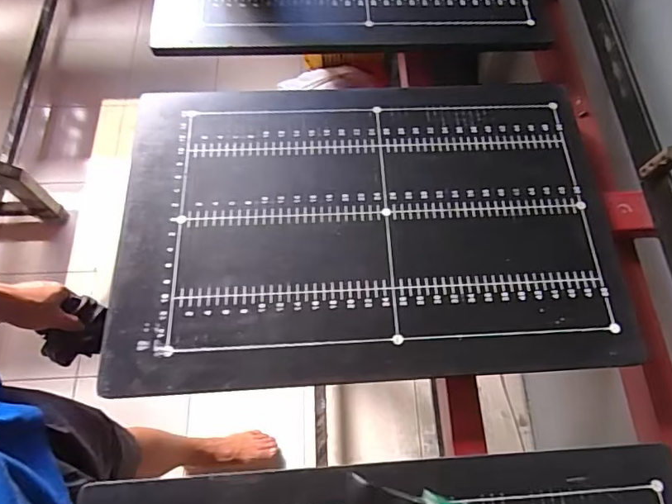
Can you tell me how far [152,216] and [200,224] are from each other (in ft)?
0.185

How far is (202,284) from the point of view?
572 millimetres

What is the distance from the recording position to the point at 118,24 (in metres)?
2.009

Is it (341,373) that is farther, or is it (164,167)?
(164,167)

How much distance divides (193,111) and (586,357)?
586 mm

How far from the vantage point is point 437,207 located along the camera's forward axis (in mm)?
610

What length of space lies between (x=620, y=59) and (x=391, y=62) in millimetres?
932

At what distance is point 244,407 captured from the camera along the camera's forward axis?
1.274 meters

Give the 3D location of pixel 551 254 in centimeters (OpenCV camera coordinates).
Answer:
(26.2, 0.2, 57.6)

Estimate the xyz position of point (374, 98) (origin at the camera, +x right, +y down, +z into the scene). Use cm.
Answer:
(5.5, -21.6, 67.5)

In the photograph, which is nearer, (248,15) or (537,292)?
(537,292)

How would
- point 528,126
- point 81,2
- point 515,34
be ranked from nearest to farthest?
point 528,126 → point 515,34 → point 81,2

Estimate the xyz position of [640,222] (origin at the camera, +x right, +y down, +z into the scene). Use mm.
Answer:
(406, -39, 624)

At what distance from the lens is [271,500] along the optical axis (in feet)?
1.597

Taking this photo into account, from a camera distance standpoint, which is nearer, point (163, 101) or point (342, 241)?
point (342, 241)

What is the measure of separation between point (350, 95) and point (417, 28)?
7.09 inches

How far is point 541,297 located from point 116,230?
1660 mm

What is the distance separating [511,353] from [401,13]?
1.792ft

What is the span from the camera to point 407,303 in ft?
1.839

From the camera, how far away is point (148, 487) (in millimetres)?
496

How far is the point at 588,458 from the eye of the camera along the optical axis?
1.613ft

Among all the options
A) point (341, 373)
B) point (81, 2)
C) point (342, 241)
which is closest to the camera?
point (341, 373)

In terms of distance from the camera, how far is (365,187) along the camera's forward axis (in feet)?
2.022
